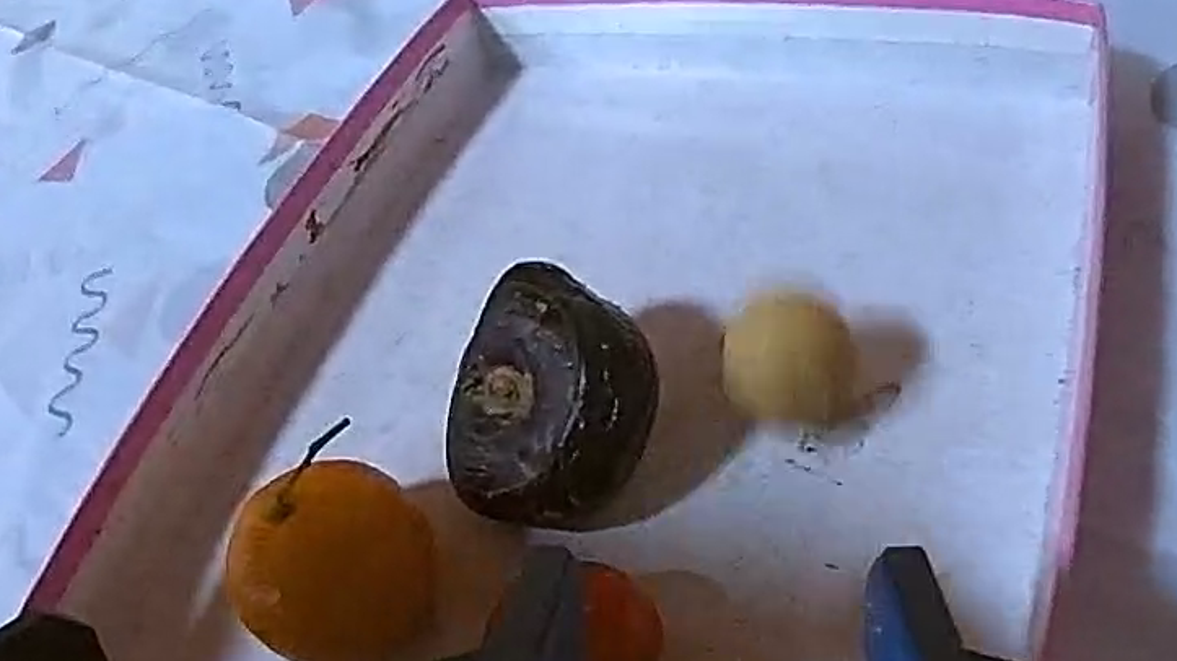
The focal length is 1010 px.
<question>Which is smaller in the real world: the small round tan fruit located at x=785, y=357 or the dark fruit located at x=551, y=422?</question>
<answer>the small round tan fruit</answer>
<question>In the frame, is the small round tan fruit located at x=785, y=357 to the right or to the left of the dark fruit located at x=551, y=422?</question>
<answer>right</answer>
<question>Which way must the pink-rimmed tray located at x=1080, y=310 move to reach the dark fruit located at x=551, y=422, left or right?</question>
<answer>left</answer>
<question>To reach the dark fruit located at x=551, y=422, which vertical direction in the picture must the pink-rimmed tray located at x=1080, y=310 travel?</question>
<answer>down</answer>
